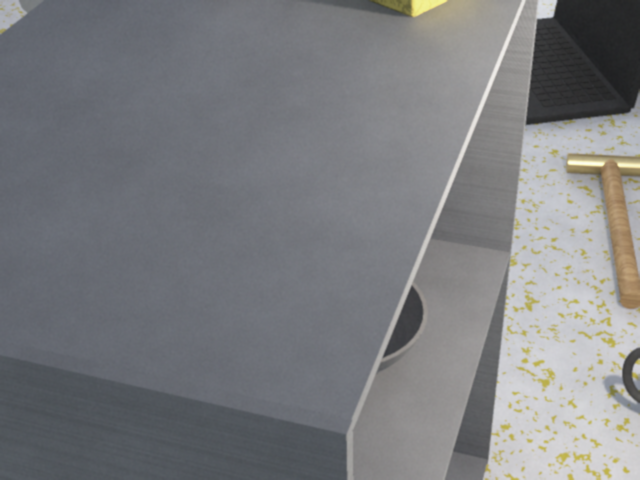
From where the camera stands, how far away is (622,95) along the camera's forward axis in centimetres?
150.6

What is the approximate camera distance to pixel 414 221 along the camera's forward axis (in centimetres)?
43.5

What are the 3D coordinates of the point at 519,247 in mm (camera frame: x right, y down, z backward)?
(244, 9, -1247)

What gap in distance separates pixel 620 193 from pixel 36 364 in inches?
41.10

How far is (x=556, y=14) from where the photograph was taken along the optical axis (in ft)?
5.645

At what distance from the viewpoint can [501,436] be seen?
39.59 inches

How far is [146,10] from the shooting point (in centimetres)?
61.4

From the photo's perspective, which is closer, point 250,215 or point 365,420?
point 250,215

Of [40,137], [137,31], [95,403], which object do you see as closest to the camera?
[95,403]

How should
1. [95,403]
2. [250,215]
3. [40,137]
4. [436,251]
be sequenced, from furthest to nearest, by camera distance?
[436,251], [40,137], [250,215], [95,403]

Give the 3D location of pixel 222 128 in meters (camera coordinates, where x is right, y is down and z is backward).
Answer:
(-0.048, -0.055, -0.501)

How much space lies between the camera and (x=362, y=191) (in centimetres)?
45.4

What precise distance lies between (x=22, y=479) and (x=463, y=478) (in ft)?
1.993

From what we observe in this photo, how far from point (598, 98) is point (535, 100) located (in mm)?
93

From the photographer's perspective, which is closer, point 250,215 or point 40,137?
point 250,215

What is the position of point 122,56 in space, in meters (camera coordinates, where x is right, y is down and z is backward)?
(-0.110, -0.102, -0.566)

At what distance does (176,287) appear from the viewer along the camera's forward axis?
404 mm

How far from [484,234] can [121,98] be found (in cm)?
38.2

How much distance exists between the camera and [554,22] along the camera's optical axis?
5.633ft

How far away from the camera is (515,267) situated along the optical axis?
1.216m

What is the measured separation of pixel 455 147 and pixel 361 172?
0.049 metres

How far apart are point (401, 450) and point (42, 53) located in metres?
0.331

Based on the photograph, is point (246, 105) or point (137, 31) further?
point (137, 31)
